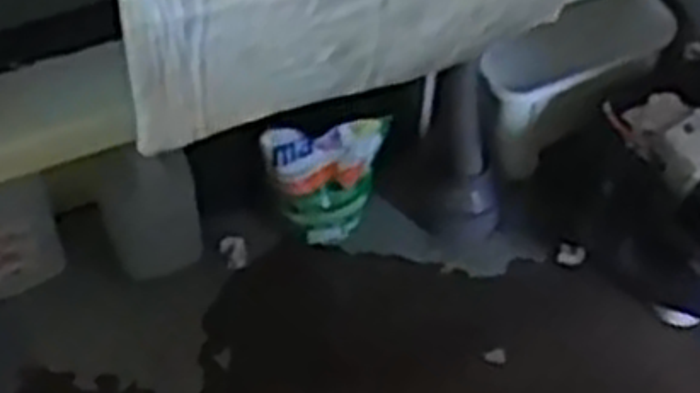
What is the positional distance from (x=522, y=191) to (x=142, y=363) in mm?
601

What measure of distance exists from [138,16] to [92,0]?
0.123 feet

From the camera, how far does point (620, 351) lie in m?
1.812

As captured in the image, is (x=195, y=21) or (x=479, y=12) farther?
(x=479, y=12)

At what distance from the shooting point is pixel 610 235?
5.821 feet

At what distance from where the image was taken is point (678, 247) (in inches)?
68.61

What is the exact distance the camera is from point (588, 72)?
1.801 m

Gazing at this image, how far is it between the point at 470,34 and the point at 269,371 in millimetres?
834

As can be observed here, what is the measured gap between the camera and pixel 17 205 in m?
1.720

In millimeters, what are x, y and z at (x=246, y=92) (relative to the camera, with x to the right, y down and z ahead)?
(-84, -84, 1020)

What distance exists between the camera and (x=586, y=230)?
5.919 ft

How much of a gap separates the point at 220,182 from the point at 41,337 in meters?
0.353

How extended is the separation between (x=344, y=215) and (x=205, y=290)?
23.4 cm

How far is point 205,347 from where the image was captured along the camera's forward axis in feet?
5.830

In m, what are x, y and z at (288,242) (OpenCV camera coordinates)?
(-0.092, 0.069, 1.875)

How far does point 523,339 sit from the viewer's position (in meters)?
1.812

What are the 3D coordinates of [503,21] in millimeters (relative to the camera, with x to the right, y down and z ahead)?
(128, -148, 1103)

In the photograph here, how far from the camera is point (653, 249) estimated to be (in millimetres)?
1765

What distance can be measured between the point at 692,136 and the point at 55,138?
3.289ft
